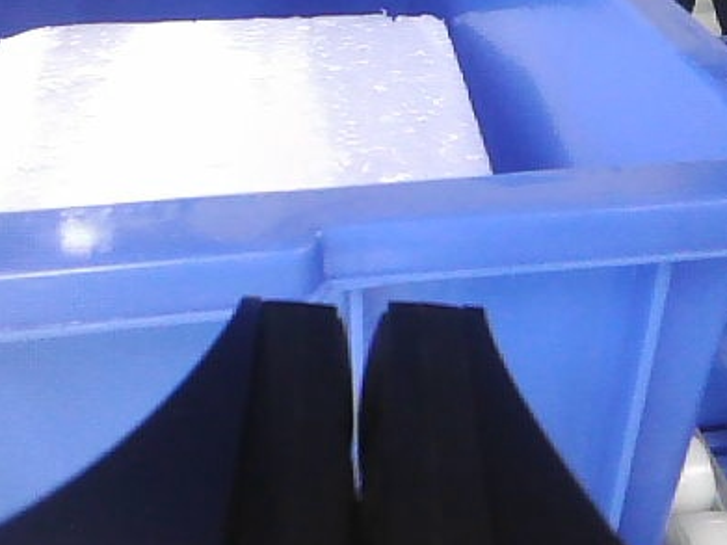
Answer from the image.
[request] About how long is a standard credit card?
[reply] A standard credit card is about 8.6 centimetres long.
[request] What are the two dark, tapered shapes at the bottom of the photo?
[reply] The gripper's fingers
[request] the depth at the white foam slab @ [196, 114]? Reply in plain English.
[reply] It's roughly 41.3cm from the lens.
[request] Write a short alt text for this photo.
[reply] Black gripper fingers before a blue plastic bin holding white foam
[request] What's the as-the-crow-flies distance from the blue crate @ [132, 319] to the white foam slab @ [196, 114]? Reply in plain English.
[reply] Best guess: 25.8cm.
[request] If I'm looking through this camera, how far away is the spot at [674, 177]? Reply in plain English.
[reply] That's 18.8cm.
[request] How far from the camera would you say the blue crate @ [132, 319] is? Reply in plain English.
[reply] I'd estimate 17.0cm.
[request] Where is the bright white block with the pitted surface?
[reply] Inside the blue bin
